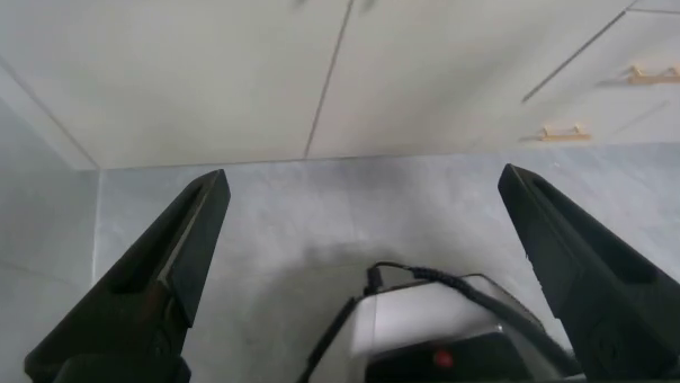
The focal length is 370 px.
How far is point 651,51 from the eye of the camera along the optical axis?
65.7cm

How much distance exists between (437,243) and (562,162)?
55.1 centimetres

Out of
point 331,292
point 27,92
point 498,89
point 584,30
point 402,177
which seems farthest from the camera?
point 402,177

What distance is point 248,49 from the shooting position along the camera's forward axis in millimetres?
470

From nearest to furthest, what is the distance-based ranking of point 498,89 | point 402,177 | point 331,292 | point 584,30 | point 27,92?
point 27,92
point 584,30
point 498,89
point 331,292
point 402,177

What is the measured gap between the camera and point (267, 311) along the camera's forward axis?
0.764 meters

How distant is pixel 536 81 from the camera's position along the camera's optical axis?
67.2cm

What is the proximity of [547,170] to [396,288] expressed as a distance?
77.6cm

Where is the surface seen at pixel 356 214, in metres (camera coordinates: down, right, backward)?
(0.059, 0.039, -0.890)

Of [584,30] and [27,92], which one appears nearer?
[27,92]

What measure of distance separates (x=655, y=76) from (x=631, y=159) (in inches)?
23.32

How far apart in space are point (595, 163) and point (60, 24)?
136.6cm

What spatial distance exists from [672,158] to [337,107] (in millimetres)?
1325

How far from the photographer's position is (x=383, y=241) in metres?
0.878

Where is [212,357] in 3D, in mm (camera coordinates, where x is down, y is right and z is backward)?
(331, -254, -710)

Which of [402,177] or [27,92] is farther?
[402,177]

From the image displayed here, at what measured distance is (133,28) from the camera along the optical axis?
1.331 ft

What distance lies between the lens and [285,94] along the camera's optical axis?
57.2cm

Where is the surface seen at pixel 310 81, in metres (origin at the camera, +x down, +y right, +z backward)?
(-0.165, -0.046, -0.555)

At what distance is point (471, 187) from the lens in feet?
3.271

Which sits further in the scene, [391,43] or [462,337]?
[462,337]

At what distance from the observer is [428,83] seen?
0.618 meters

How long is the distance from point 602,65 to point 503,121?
200mm
